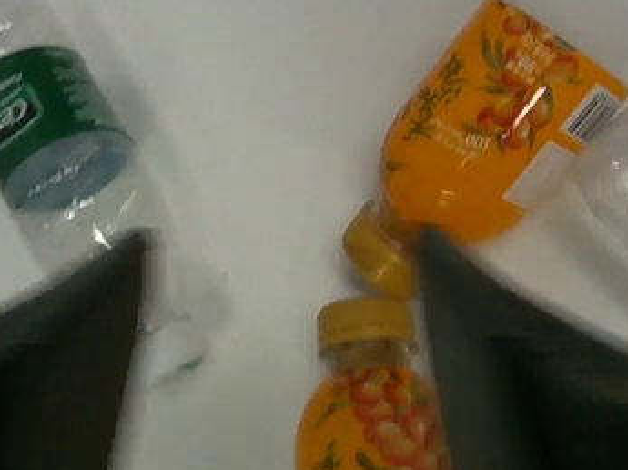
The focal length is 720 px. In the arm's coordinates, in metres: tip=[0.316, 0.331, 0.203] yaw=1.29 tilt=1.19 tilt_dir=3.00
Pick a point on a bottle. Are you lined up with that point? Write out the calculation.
Bottle: pixel (512, 102)
Spot straight below the gripper: (420, 301)
Error right in the picture ≈ 0.044 m
Error up in the picture ≈ 0.060 m
Picture right, in the arm's axes = (cos(yaw), sin(yaw)) = (cos(1.29), sin(1.29)) = (0.277, 0.961)
Picture up, in the arm's axes = (-sin(yaw), cos(yaw)) = (-0.961, 0.277)
Move = error right · picture right + error up · picture up = 0.044 · (0.277, 0.961) + 0.060 · (-0.961, 0.277) = (-0.045, 0.059) m
New position = tip + move = (0.316, 0.331) + (-0.045, 0.059) = (0.271, 0.390) m
Length of the move = √((-0.045)² + 0.059²) = 0.074 m
Lined up (within 0.02 m)? 0.074 ≥ 0.02, so no
